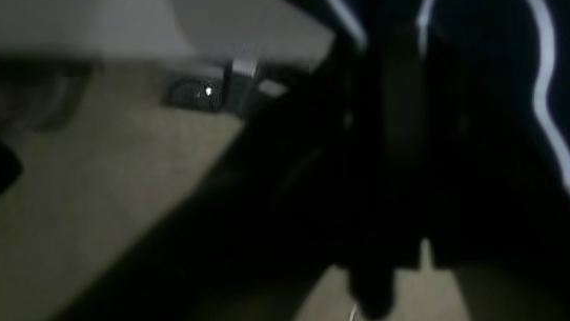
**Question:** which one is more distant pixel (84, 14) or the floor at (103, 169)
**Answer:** The floor at (103, 169)

